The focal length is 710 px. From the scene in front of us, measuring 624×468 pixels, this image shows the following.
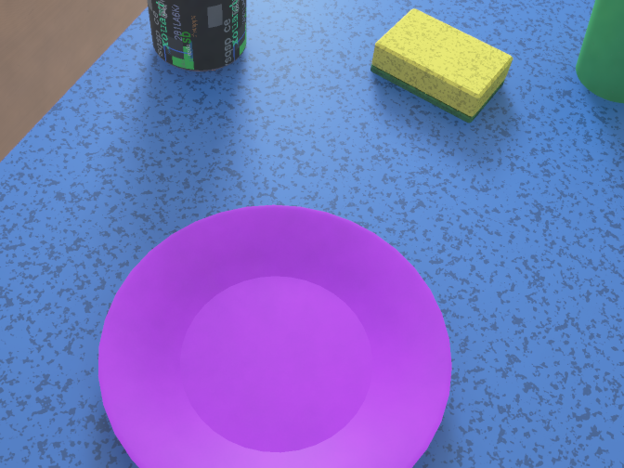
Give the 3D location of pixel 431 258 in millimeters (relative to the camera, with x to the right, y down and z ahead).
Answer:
(78, 16, 468)

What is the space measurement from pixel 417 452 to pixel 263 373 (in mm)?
97

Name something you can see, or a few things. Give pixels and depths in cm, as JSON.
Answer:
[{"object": "plate", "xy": [274, 347], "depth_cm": 41.7}, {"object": "sponge", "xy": [440, 64], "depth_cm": 53.8}]

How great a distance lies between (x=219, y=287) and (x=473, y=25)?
339 mm

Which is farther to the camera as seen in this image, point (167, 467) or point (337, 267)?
point (337, 267)

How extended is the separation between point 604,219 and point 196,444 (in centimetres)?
31.7

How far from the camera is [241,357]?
412 mm

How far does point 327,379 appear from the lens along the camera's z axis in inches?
16.06

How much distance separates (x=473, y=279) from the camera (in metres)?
0.460

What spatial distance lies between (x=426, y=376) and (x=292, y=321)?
86 millimetres

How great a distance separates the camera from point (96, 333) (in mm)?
418

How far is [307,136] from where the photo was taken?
0.523 metres

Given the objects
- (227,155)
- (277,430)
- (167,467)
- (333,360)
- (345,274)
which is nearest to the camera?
(167,467)

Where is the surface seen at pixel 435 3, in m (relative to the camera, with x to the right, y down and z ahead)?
(0.109, -0.204, 0.629)

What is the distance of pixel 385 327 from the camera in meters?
0.425

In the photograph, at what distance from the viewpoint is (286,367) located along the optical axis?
41.0 cm

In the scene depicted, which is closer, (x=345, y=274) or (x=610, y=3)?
(x=345, y=274)

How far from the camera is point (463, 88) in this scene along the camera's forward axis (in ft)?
1.722
